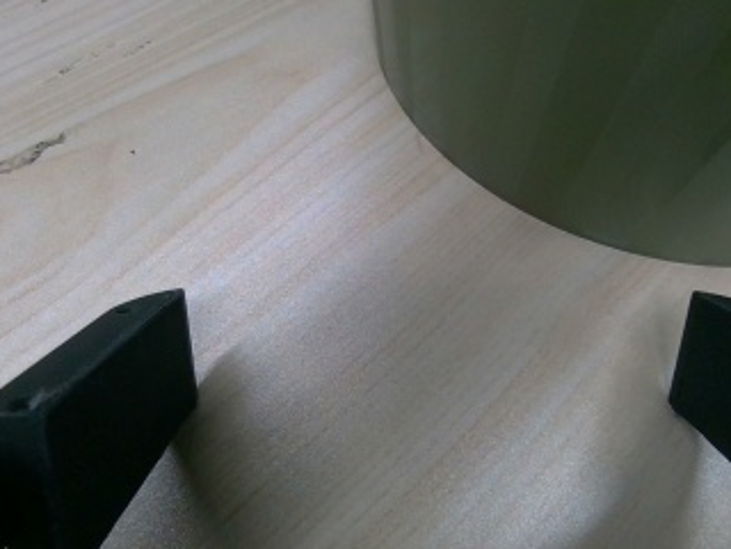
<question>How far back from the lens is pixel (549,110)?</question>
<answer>The camera is 9 centimeters from pixel (549,110).</answer>
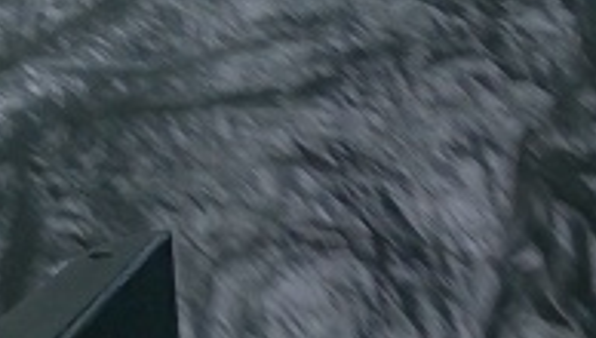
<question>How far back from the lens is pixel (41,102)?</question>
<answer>The camera is 19 centimeters from pixel (41,102).</answer>
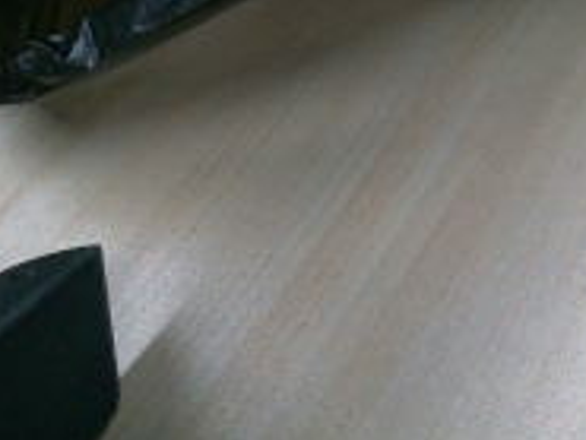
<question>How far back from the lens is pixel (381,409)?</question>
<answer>The camera is 9 centimeters from pixel (381,409).</answer>
